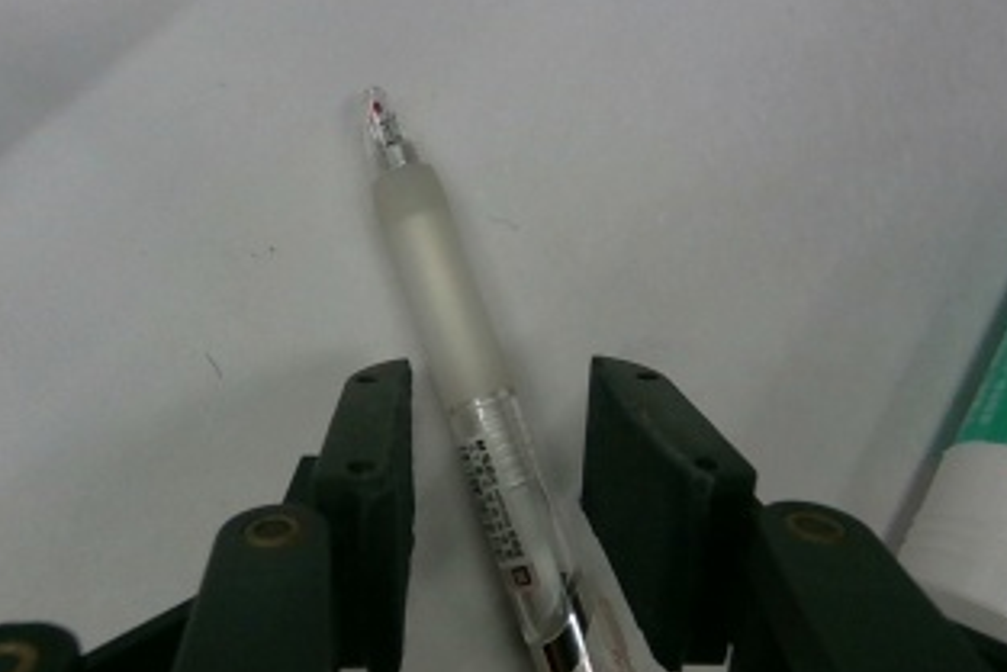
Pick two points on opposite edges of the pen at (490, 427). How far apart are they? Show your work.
Real size ≈ 1.0 cm
Opposite edges: (454, 442), (520, 416)
Size in the image = √((520 - 454)² + (442 - 416)²) = 71 px
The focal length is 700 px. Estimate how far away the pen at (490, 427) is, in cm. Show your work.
Depth = focal length · real size / size in the image = 700 · 1.0 / 71 = 9.9 cm
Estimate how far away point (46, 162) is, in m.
0.117
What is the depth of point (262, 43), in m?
0.125
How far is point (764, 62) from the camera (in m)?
0.135
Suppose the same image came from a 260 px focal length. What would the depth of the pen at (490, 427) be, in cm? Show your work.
Depth = focal length · real size / size in the image = 260 · 1.0 / 71 = 3.7 cm
